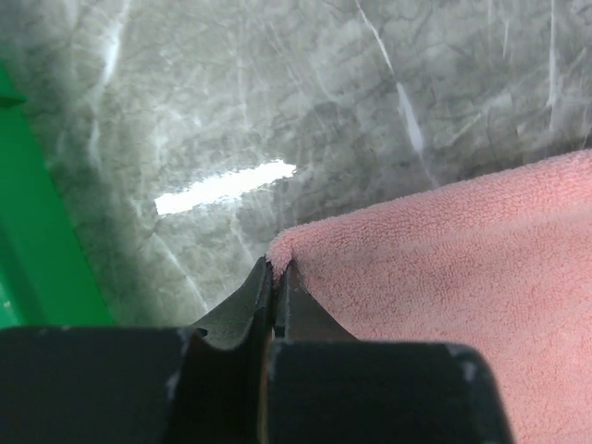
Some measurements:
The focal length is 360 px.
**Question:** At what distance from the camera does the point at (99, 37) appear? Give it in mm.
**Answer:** 157mm

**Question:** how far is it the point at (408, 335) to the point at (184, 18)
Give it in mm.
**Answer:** 173mm

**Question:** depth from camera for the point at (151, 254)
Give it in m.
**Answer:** 0.174m

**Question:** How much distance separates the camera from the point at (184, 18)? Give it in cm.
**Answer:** 15.4cm

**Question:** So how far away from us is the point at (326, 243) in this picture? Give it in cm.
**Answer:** 15.5cm

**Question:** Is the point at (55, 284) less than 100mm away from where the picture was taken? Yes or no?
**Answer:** No

